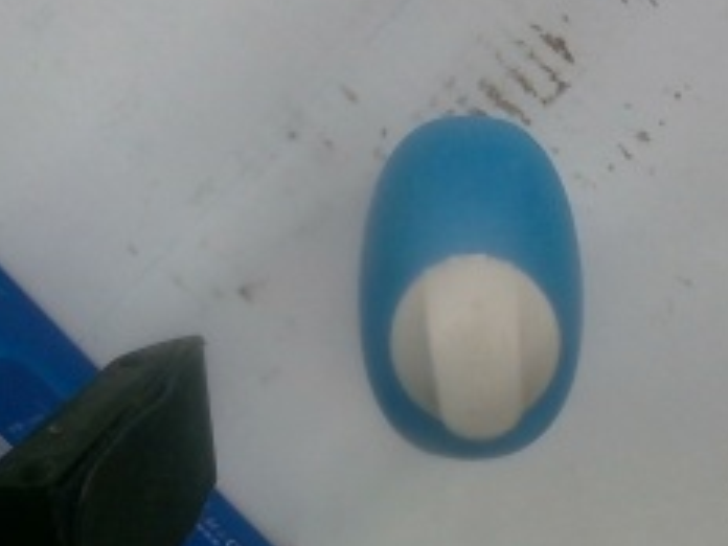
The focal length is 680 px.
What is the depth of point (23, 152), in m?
0.320
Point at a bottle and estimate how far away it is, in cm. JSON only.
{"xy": [472, 287], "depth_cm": 12.7}
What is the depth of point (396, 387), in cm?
14.1
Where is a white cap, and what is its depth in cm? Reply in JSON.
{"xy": [472, 343], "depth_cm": 12.4}
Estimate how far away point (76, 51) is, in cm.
31.2
